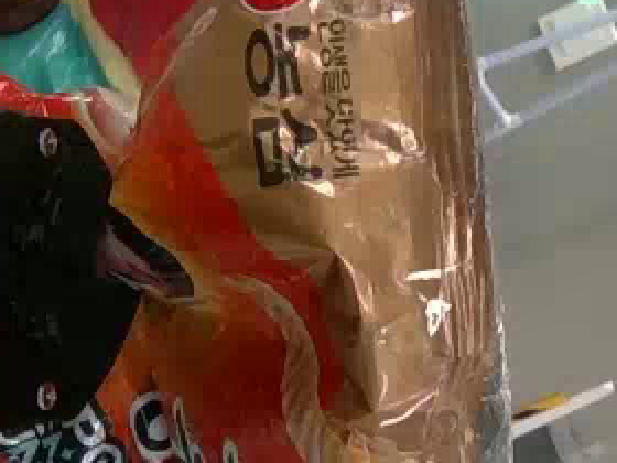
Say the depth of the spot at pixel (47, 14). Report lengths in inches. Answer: About 12.1 inches.
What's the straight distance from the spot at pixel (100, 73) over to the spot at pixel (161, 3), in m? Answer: Looks like 0.047 metres.
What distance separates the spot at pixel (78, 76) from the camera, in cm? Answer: It's roughly 31.4 centimetres from the lens.
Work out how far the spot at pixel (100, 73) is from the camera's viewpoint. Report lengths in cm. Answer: Maybe 31.4 centimetres.
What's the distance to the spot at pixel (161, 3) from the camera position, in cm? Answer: It's about 28.0 centimetres away.
